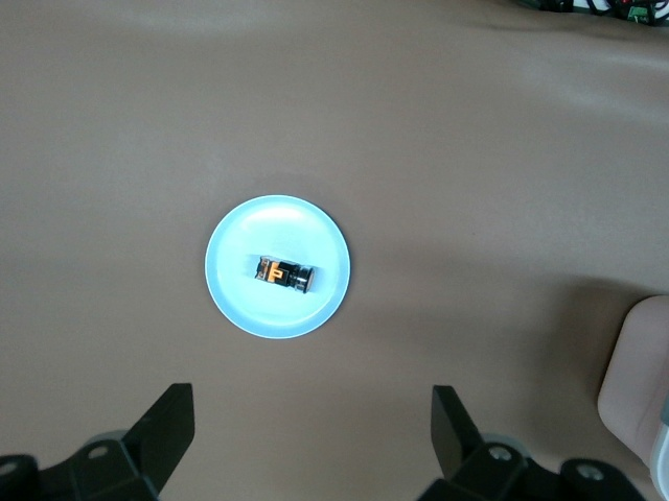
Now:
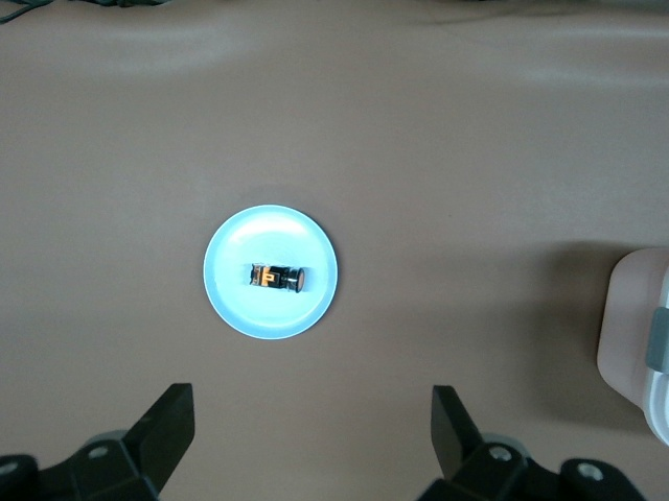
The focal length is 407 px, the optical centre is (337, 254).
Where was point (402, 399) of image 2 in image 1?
[396, 414]
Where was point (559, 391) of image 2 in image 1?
[554, 425]
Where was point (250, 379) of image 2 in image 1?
[240, 375]
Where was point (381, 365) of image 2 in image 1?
[379, 378]
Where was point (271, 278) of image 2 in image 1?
[279, 274]
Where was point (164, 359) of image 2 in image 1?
[151, 343]
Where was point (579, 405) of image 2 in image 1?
[571, 441]
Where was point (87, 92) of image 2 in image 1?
[98, 40]
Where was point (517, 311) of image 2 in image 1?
[526, 340]
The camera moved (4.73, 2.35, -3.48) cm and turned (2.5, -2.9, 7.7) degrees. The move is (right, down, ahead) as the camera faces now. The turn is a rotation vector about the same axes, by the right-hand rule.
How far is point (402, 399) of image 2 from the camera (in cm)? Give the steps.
Same point in image 1: (396, 414)
Lens distortion: small
Without the rotation = (396, 414) rotated by (-2.5, 2.9, -7.7) degrees = (441, 425)
Disparity in x = 441 - 402 = 39 px
Pixels from centre = 441 - 337 = 104 px
Depth = (focal length * move right - pixels from centre * move ahead) / disparity = (407 * 4.73 - 104 * (-3.48)) / 39 = (1925.11 - (-361.92)) / 39 = 2287.03 / 39 = 58.6 cm
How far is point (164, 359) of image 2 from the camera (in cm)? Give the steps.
Same point in image 1: (151, 343)
Lens distortion: small
Without the rotation = (151, 343) rotated by (-2.5, 2.9, -7.7) degrees = (188, 382)
Disparity in x = 188 - 164 = 24 px
Pixels from centre = 188 - 337 = -149 px
Depth = (focal length * move right - pixels from centre * move ahead) / disparity = (407 * 4.73 - (-149) * (-3.48)) / 24 = (1925.11 - 518.52) / 24 = 1406.59 / 24 = 58.6 cm
